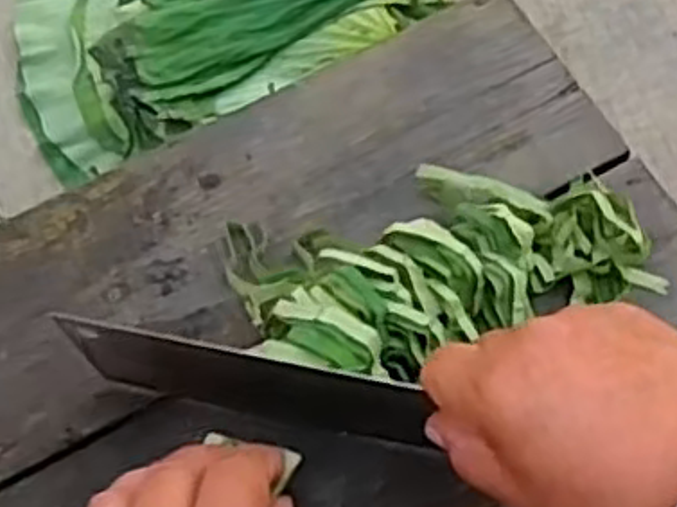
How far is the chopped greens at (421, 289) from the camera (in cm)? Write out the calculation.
Opposite edges: (250, 323), (633, 205)
Real span: about 19.2 cm
Span in the image = sqrt((633 - 250)^2 + (323 - 205)^2) = 401 px
Focal length: about 1060 px
Depth = focal length * real span / span in the image = 1060 * 19.2 / 401 = 50.8 cm
